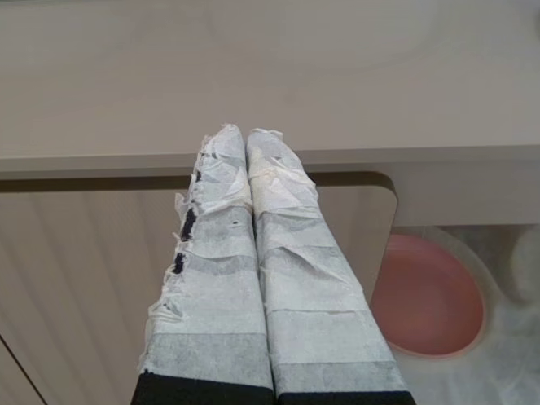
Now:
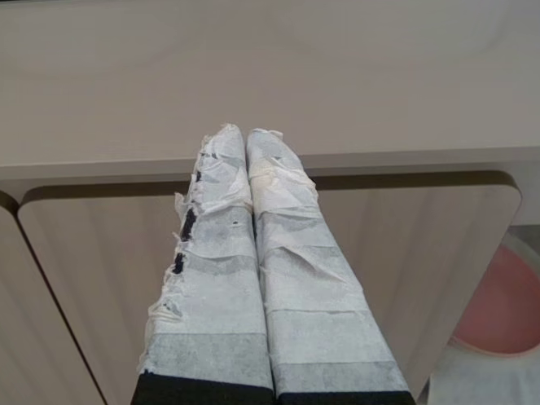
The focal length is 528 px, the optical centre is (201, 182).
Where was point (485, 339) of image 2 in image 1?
[417, 340]
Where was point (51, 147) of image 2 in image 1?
out of view
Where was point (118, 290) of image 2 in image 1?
[28, 284]
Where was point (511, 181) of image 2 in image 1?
[388, 182]
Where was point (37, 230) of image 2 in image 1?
out of view
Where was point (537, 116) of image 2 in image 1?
[414, 120]
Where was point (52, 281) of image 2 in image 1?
out of view
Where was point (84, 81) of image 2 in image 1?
out of view
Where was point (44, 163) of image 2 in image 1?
out of view
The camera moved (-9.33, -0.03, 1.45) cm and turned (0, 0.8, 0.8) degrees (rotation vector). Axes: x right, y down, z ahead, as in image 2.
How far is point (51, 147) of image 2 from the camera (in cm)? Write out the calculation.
Same point in image 1: out of view, so can't triangulate
Estimated depth ≈ 39.2 cm
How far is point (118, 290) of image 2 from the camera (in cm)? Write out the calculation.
Same point in image 1: (28, 284)
Lens distortion: small
With the camera's turn undone = (28, 284) rotated by (0, -0.8, -0.8) degrees = (21, 287)
Shift in x = 21 - 118 = -97 px
Pixels from centre = 21 - 201 = -180 px
Depth = (focal length × move right - pixels from centre × move ahead) / shift = (528 × (-9.33) - (-180) × 1.45) / (-97) = (-4926.24 - (-261)) / (-97) = -4665.24 / (-97) = 48.1 cm
